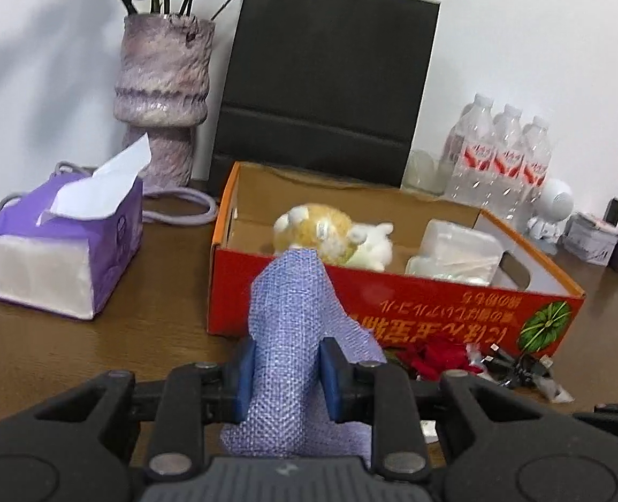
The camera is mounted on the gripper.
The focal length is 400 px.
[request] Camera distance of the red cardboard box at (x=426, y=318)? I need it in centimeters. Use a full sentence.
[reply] The photo places the red cardboard box at (x=426, y=318) at a depth of 28.3 centimeters.
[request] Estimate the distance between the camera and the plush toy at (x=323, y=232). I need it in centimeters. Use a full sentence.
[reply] The z-distance from the camera to the plush toy at (x=323, y=232) is 30.4 centimeters.
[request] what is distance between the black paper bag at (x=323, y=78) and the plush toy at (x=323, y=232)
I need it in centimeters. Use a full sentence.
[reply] The distance separating the black paper bag at (x=323, y=78) and the plush toy at (x=323, y=232) is roughly 26.1 centimeters.
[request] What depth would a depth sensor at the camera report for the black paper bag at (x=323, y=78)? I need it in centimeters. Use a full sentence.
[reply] Along the camera's viewing axis, the black paper bag at (x=323, y=78) is 46.9 centimeters out.
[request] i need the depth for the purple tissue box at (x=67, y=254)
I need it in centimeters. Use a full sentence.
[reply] The camera is separated from the purple tissue box at (x=67, y=254) by 22.8 centimeters.
